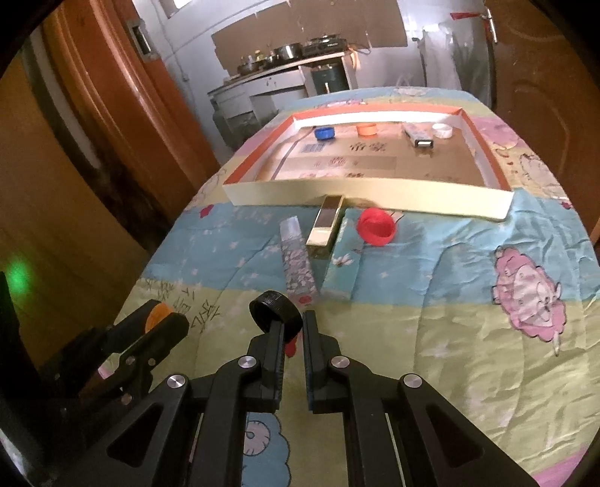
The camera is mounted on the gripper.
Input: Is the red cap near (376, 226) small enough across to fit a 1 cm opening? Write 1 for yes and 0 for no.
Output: 0
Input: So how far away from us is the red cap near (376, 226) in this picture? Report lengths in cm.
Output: 17 cm
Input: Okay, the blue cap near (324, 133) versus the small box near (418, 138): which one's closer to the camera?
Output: the small box
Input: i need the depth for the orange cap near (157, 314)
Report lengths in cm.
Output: 14 cm
